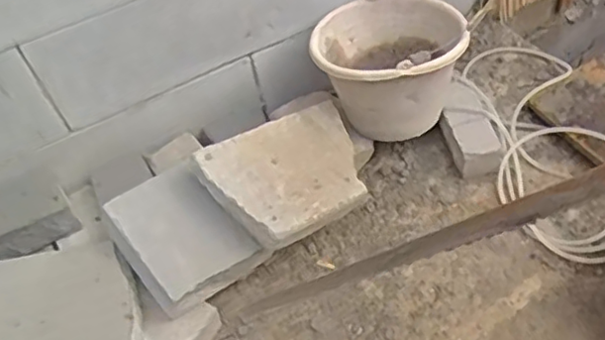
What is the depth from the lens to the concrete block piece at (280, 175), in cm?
106.8
